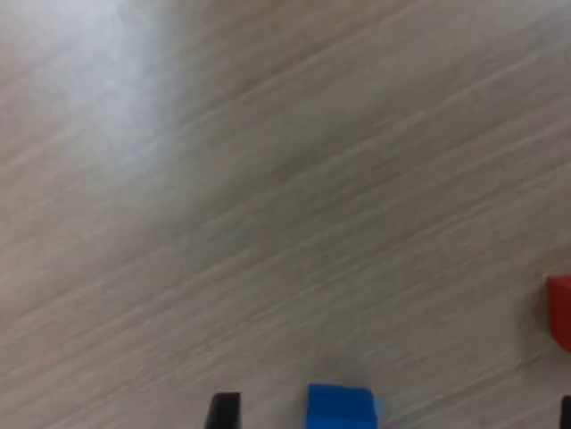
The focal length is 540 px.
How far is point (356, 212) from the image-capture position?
0.209 metres

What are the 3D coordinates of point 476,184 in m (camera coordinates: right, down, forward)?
(0.072, -0.012, 0.205)

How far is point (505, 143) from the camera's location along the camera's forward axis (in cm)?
20.3

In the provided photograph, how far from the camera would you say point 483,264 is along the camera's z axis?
0.209 m

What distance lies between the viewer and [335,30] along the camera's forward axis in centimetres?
20.1

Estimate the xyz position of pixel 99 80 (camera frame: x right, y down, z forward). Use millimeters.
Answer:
(-70, -51, 208)

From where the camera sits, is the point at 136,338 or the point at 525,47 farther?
the point at 136,338

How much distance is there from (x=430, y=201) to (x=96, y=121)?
13.1 centimetres

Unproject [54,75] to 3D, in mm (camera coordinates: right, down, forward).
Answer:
(-87, -53, 209)

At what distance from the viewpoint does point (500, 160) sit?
0.203 m

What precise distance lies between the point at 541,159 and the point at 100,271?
0.569 feet

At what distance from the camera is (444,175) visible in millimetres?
205

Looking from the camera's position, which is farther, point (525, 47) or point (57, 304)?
point (57, 304)

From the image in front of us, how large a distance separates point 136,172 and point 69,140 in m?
0.029

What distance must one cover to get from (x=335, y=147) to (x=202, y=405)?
0.382ft

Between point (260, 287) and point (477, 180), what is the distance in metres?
0.092

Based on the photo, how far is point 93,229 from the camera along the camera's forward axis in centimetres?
21.6

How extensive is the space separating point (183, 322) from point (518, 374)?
132mm

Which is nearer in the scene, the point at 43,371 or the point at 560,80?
the point at 560,80

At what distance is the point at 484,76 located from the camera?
0.200 meters

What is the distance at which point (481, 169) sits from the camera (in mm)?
204
